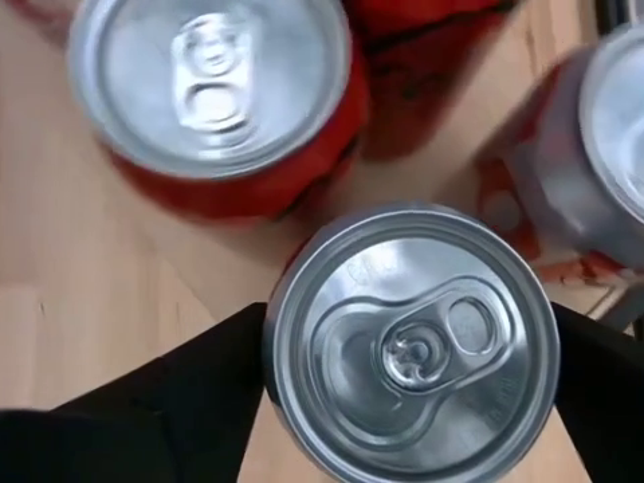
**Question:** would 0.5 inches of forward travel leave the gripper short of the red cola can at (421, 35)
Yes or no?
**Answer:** Yes.

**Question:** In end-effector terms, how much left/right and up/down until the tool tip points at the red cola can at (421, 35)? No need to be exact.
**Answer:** 0 inches right, then 3 inches up.

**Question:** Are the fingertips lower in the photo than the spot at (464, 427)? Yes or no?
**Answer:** No.

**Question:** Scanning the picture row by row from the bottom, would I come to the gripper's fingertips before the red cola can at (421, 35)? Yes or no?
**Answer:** Yes.

